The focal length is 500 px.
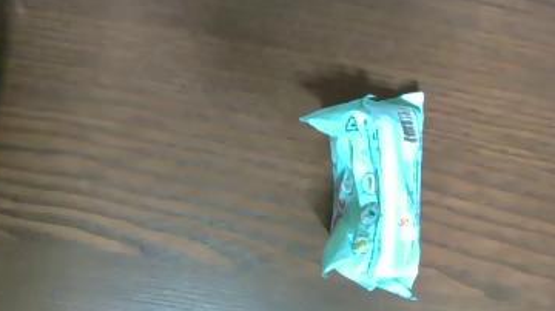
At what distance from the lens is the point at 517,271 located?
32.2 cm

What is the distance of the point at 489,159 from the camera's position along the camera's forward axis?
1.075ft

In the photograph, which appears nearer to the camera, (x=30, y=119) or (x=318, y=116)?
(x=318, y=116)

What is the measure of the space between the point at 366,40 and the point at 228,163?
0.12m

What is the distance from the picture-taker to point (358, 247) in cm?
27.4

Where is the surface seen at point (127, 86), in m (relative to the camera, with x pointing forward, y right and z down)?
(0.320, -0.096, -0.043)

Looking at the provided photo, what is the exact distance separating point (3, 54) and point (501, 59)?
1.060ft

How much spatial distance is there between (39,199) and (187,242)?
0.10 metres

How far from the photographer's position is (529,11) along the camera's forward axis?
1.110 ft

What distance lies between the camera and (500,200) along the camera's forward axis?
0.33 metres

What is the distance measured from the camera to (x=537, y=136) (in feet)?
1.08

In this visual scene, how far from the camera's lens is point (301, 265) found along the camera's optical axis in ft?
1.03

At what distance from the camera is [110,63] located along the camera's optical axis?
1.052 ft

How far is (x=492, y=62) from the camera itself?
0.33 m

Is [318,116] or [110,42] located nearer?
[318,116]

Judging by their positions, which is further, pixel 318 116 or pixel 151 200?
pixel 151 200

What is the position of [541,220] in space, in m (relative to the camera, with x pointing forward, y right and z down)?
(0.326, 0.174, 0.043)

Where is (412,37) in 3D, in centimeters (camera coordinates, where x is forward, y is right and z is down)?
(33.3, 8.9, -7.8)

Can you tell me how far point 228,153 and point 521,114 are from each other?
19.5cm

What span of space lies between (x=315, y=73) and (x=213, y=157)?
0.09 meters

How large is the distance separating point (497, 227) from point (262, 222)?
0.15 metres
